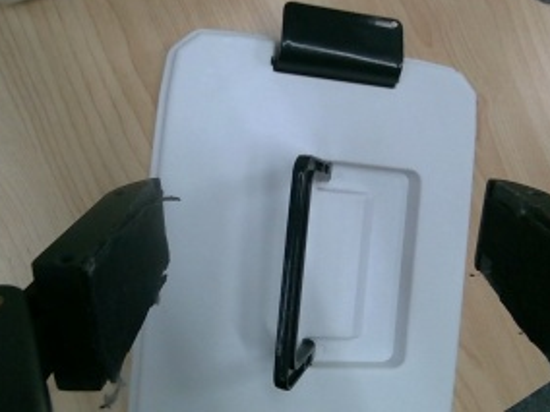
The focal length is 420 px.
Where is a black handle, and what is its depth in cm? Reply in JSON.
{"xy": [312, 169], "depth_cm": 18.8}
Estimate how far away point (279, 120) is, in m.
0.219
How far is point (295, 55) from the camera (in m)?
0.213
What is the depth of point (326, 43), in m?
0.213
